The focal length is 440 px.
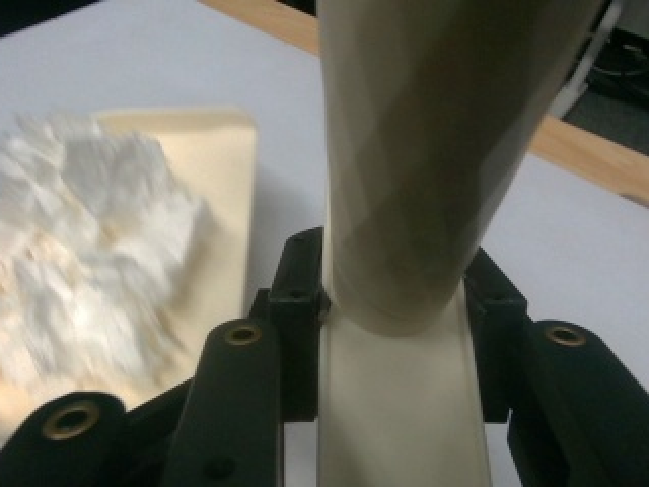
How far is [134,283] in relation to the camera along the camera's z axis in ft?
0.581

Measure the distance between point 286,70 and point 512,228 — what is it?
0.248m

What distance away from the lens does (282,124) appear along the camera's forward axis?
1.173 ft

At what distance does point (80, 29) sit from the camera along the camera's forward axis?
441 mm

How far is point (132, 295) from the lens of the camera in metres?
0.174

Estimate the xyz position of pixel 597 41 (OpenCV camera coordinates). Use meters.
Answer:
(0.880, -0.652, 1.392)

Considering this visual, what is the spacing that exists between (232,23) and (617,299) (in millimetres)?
432

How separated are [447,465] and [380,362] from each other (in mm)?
19

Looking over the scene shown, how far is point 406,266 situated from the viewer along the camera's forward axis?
0.211 feet

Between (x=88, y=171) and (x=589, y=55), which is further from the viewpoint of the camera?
(x=589, y=55)

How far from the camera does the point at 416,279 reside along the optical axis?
6.7 centimetres

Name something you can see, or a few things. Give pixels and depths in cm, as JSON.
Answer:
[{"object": "pan", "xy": [230, 203], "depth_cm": 21.8}]

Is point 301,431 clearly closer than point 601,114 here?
Yes

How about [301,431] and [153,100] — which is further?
[153,100]

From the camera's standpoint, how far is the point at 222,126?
0.831 ft

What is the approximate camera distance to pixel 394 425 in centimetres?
7.1

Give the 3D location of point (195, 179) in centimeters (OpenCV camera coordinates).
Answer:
(-6.7, -3.3, 23.1)

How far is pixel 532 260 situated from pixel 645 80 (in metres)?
1.846
